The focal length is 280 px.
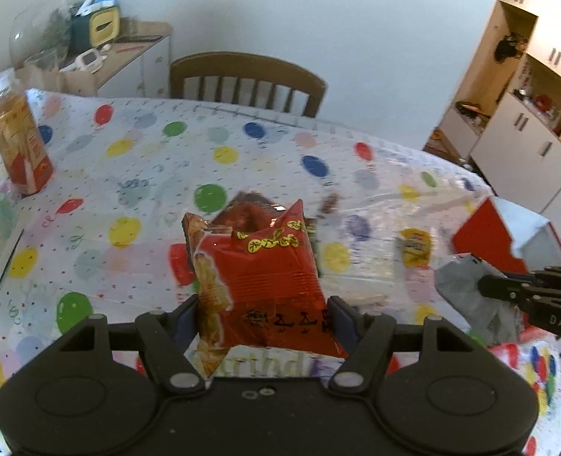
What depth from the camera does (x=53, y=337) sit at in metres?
0.183

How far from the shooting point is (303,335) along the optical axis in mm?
125

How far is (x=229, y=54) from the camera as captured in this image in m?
0.643

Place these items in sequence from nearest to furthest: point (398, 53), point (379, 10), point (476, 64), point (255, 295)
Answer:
point (255, 295) < point (379, 10) < point (398, 53) < point (476, 64)

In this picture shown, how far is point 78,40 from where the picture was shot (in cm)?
51.0

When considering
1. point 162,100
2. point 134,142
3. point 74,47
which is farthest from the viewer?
point 74,47

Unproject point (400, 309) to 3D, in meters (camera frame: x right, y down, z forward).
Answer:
(0.142, 0.094, 0.297)

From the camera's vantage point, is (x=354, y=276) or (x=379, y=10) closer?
(x=354, y=276)

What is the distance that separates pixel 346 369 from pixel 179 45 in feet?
3.862

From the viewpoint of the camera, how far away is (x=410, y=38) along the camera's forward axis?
848mm

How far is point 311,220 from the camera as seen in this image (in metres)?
0.350

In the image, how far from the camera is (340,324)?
0.114 meters

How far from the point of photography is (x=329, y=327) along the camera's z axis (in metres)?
0.124

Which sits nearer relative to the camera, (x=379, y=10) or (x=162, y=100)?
(x=162, y=100)

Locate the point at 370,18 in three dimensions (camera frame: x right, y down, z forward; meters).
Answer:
(0.353, -0.801, 0.801)

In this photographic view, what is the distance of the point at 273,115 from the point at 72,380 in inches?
20.46

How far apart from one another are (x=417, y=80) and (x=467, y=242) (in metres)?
0.977

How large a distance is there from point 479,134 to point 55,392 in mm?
2872

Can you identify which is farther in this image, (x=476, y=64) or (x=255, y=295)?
(x=476, y=64)

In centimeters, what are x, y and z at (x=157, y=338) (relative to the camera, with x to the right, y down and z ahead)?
(-3.8, 3.4, 7.5)

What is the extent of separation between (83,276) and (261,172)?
0.881 feet

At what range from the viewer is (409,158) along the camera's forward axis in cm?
52.8

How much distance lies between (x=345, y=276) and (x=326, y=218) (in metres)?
0.086
